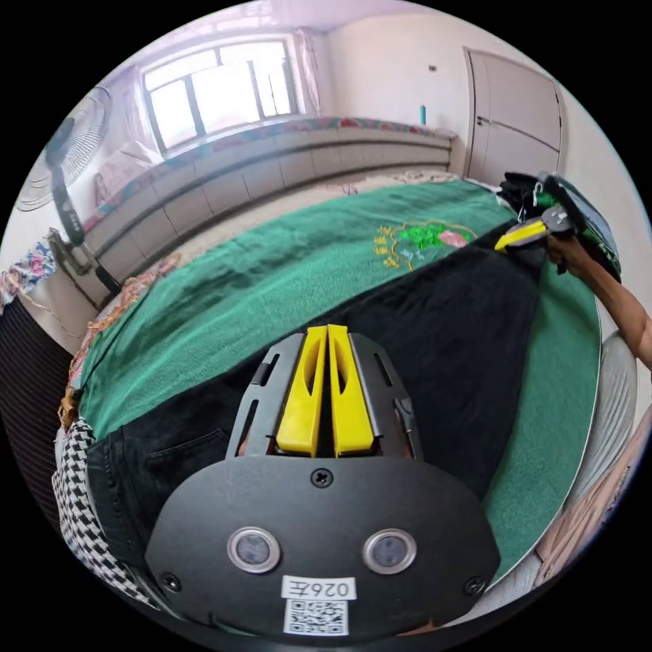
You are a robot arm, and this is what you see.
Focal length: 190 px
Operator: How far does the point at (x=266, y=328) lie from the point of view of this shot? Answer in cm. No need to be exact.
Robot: 30 centimetres
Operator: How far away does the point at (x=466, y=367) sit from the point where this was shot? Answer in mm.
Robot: 208 millimetres
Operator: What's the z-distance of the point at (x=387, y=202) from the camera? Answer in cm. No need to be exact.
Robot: 52 centimetres
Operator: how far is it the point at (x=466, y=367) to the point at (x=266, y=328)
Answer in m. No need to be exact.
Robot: 0.30 metres
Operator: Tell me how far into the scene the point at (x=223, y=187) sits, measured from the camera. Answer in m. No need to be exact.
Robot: 0.89 metres
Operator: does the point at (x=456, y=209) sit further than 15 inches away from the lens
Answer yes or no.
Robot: Yes
